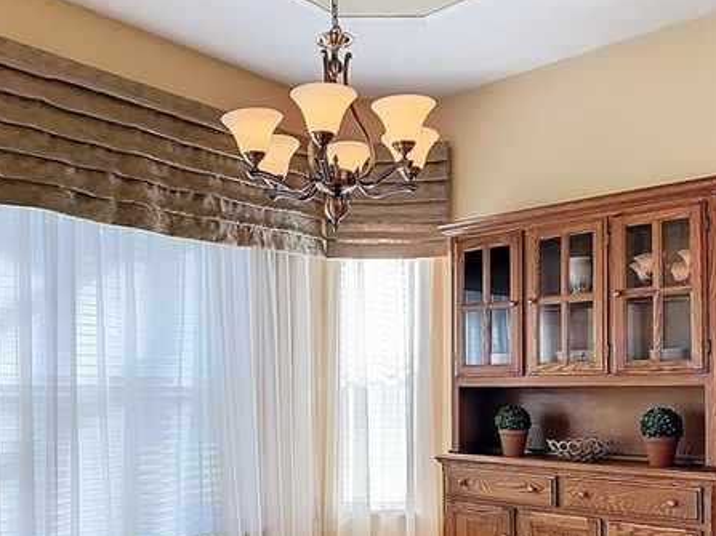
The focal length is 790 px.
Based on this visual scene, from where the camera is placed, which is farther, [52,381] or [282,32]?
[282,32]

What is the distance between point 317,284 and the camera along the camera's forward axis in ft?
14.7

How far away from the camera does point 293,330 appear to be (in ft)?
13.8

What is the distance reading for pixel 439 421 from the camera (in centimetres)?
435

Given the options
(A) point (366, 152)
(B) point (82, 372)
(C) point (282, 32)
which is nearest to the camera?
(A) point (366, 152)

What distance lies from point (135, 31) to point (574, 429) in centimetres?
279

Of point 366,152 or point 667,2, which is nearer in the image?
point 366,152

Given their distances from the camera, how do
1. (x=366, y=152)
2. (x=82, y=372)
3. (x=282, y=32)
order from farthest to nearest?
(x=282, y=32) → (x=82, y=372) → (x=366, y=152)

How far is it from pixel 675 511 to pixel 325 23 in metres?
2.55

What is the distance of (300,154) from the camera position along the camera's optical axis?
14.3 ft

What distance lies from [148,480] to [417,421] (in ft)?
5.11

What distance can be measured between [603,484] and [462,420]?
2.82ft

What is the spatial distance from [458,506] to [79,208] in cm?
224

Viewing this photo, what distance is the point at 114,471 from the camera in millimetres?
3310

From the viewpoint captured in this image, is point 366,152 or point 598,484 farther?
point 598,484

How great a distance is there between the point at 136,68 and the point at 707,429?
2.92m

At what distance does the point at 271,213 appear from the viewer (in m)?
4.15

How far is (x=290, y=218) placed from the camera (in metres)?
4.24

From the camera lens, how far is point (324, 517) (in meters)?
4.30

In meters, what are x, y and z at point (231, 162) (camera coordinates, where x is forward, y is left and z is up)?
(3.98, 0.63, 0.50)

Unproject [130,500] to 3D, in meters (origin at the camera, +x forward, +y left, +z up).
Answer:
(3.32, 1.00, -1.02)

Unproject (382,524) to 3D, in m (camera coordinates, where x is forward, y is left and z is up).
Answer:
(4.27, -0.13, -1.43)

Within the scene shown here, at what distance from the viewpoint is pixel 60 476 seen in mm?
3089
